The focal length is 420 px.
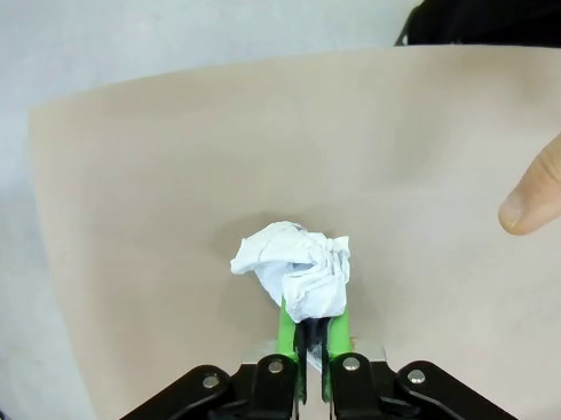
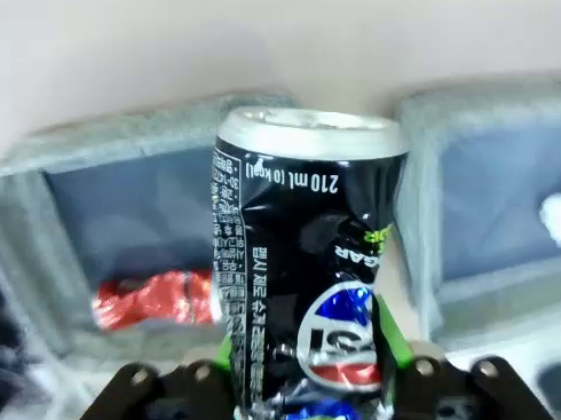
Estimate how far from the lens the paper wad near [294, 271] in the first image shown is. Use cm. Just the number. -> 14.2
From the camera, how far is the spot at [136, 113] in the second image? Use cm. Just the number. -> 32.0
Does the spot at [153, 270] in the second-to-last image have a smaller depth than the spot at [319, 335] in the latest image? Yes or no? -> No.
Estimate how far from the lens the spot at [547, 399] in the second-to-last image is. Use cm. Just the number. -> 19.3
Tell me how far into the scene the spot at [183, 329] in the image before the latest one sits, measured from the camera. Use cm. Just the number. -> 17.9
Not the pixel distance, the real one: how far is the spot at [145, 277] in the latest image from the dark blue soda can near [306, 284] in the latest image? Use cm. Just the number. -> 32.3
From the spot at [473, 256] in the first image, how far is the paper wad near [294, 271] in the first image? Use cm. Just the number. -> 9.3
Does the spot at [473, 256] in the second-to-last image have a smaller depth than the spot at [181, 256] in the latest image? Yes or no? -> Yes.
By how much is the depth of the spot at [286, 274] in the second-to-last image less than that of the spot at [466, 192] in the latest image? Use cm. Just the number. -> 19.1
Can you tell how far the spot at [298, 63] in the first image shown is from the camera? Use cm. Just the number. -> 16.6
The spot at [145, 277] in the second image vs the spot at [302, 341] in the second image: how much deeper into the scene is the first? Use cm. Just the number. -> 28.5
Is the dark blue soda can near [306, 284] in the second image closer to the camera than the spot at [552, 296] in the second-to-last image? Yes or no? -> Yes.
